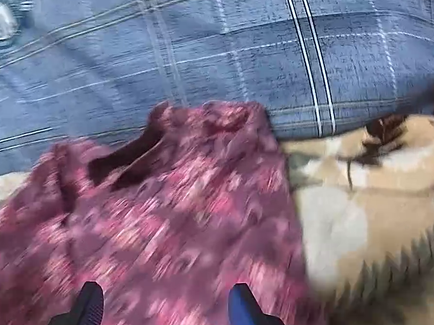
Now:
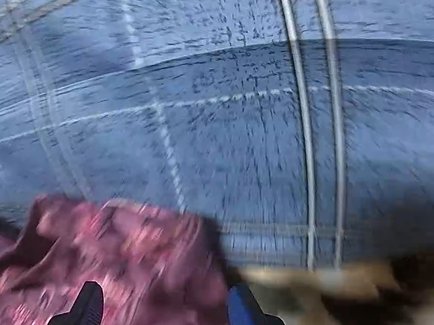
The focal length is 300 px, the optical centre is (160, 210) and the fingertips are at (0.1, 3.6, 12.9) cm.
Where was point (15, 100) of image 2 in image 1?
[142, 51]
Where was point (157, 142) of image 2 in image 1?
[234, 69]
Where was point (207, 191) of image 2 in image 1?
[261, 93]
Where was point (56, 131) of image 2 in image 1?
[172, 68]
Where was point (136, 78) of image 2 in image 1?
[224, 38]
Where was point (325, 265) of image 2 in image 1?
[328, 130]
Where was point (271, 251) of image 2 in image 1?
[298, 122]
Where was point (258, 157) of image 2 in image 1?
[285, 71]
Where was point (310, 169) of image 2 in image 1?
[310, 75]
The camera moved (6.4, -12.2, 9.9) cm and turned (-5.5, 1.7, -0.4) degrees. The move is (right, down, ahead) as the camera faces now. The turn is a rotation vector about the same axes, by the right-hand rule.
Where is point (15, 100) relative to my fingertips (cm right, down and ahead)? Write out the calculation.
In image 1: (142, 51)
Lens distortion: too large to triangulate
Estimated depth ~ 15.6 cm
Right of the camera ~ -8.7 cm
Down from the camera ~ -6.7 cm
Offset = (right, down, depth) - fingertips = (-8.7, -6.7, 15.6) - (0.1, 3.6, 12.9) = (-8.8, -10.3, 2.7) cm
Between the fingers? no
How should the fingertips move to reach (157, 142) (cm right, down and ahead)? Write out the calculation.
In image 1: (234, 69)
Lens distortion: too large to triangulate
Estimated depth ~ 13.7 cm
Right of the camera = (x - centre x) * depth / focal length = (157 - 160) * 13.7 / 300 = -0.1 cm
Down from the camera = (y - centre y) * depth / focal length = (142 - 210) * 13.7 / 300 = -3.1 cm
Offset = (right, down, depth) - fingertips = (-0.1, -3.1, 13.7) - (0.1, 3.6, 12.9) = (-0.2, -6.7, 0.8) cm
Between the fingers? no
